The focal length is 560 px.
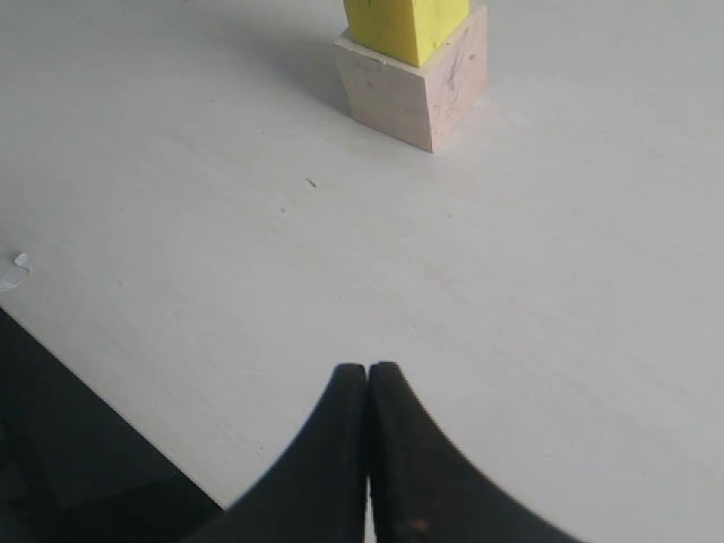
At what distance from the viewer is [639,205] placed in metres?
0.380

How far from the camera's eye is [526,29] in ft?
1.593

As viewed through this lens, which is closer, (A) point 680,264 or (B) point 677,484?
(B) point 677,484

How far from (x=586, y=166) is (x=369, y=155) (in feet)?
0.534

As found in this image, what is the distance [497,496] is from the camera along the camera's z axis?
0.070 m

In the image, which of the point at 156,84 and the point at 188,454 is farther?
the point at 156,84

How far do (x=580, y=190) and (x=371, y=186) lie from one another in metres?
0.152

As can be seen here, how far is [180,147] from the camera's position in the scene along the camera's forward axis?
49.5 centimetres

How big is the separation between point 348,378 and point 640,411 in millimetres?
271

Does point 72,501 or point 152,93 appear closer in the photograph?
point 72,501

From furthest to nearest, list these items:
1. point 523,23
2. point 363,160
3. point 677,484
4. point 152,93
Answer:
point 152,93 > point 523,23 > point 363,160 > point 677,484

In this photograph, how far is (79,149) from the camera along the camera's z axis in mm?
517

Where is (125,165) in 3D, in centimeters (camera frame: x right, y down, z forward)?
(-20.8, -7.5, 49.6)

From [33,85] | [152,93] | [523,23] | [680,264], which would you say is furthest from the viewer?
[33,85]

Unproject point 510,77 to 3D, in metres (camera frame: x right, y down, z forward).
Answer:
(0.124, -0.142, 0.461)

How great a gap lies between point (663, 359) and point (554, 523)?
11.3 centimetres

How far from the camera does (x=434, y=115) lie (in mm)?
408

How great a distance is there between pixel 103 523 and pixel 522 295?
1.006 feet

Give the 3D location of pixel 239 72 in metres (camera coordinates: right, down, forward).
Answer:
(-0.114, -0.168, 0.529)

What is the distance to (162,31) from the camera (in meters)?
0.584

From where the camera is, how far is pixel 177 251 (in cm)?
43.7

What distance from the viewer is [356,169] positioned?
0.445m

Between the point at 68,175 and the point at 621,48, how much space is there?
1.589 ft
